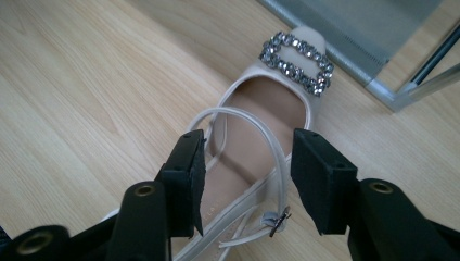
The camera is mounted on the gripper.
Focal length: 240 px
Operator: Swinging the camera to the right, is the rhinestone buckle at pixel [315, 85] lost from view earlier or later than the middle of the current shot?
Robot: Later
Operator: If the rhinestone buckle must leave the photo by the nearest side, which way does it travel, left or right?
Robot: Right
